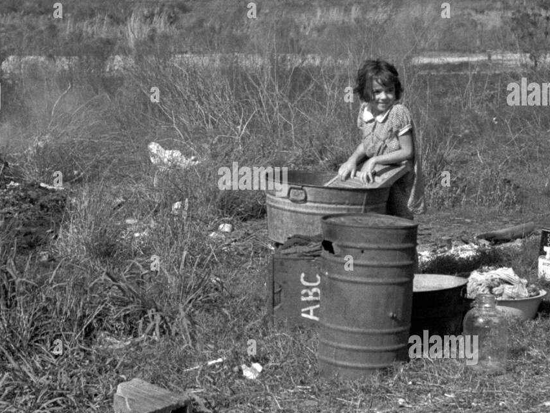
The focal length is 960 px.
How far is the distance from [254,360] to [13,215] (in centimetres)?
293

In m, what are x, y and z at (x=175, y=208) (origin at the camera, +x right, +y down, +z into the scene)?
(-0.84, 0.02, 8.13)

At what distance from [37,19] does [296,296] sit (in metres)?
30.9

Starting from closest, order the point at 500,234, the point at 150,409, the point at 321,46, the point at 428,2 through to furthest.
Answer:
the point at 150,409 < the point at 500,234 < the point at 321,46 < the point at 428,2

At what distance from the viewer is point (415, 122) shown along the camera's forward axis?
10487 millimetres

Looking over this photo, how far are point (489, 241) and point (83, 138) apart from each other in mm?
4776

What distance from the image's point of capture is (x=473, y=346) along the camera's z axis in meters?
5.43

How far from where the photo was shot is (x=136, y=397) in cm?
446

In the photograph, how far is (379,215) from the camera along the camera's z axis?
17.0 ft

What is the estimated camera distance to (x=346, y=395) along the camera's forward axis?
15.7ft

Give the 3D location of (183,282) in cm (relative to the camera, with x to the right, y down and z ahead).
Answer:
(-57, 47, 600)

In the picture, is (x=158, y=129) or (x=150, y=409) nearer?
(x=150, y=409)

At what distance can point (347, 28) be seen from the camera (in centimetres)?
1360

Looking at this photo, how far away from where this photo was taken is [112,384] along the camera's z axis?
15.8ft

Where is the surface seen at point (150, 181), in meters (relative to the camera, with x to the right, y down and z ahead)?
(-1.16, -0.23, 9.00)

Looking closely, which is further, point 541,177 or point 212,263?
point 541,177

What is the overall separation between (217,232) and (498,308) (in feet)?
9.52

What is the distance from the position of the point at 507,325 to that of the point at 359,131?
471 cm

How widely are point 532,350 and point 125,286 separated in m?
2.37

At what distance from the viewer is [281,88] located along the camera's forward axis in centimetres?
1108

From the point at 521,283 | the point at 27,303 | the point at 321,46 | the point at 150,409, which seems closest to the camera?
the point at 150,409

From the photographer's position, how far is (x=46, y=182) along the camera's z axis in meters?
9.75

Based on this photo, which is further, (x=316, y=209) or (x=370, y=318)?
(x=316, y=209)
